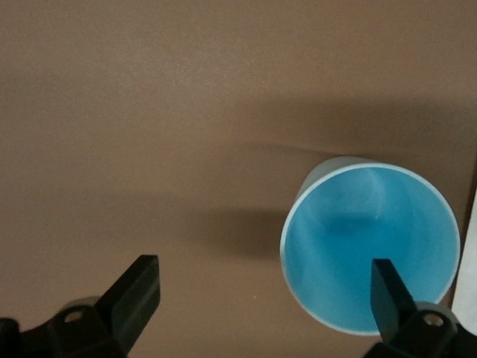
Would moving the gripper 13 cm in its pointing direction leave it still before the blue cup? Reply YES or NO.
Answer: NO.
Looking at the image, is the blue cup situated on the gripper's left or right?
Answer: Right.
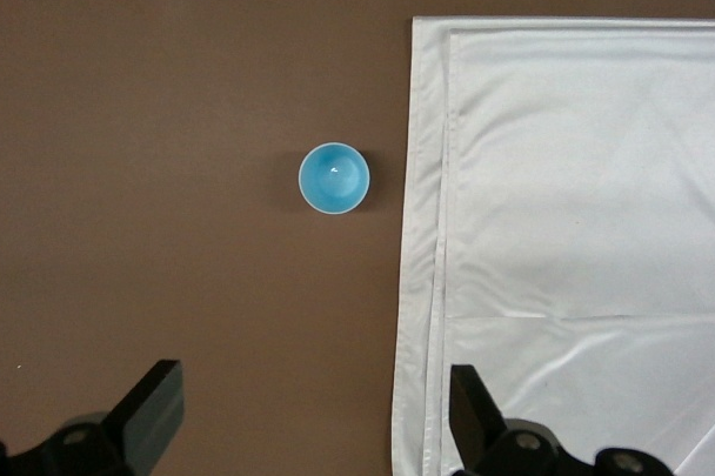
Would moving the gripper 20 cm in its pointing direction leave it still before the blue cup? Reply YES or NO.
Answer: YES.
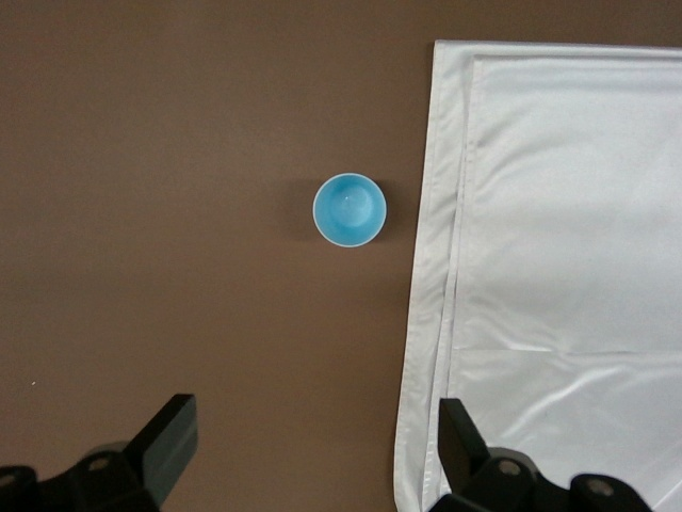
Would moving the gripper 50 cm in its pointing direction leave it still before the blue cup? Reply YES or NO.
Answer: NO.
